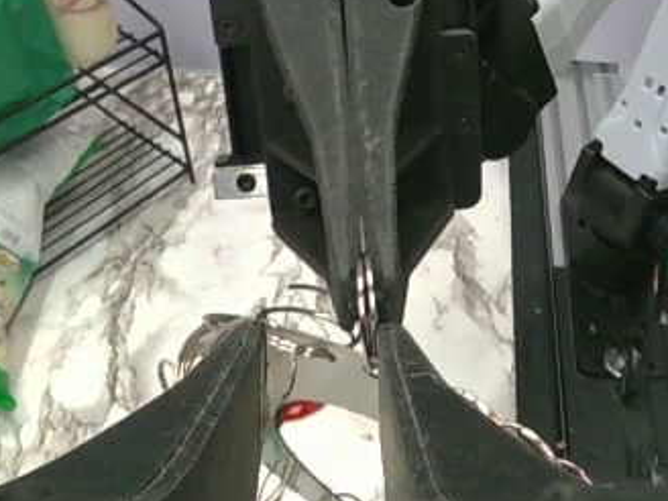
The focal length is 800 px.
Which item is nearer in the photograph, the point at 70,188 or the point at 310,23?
the point at 310,23

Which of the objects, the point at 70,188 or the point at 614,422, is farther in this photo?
the point at 70,188

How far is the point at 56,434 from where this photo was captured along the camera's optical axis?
588 millimetres

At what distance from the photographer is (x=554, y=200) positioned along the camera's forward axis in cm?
74.6

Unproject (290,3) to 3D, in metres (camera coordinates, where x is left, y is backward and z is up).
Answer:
(0.010, -0.188, 0.058)

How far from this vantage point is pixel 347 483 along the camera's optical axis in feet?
1.841

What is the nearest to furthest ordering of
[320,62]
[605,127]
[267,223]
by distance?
[320,62]
[605,127]
[267,223]

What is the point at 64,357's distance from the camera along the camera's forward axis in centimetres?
63.3

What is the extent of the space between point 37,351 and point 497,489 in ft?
2.026

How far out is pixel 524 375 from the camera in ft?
2.030

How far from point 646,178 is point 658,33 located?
9.9cm

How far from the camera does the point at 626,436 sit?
582 millimetres

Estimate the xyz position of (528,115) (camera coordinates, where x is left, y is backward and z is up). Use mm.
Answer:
(-85, -344, 59)

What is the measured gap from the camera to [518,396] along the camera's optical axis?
1.991ft

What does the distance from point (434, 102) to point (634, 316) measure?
0.483 metres

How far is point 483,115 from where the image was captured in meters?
0.329

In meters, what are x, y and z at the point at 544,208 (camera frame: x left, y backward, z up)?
(-0.196, -0.737, 0.039)

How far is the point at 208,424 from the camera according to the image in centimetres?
9.5

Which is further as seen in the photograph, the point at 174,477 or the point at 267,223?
the point at 267,223

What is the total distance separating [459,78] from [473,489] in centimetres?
16.1

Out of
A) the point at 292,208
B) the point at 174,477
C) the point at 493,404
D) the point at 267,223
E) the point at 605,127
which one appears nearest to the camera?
the point at 174,477

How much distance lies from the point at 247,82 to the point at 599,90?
70.7cm

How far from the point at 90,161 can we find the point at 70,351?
8.60 inches
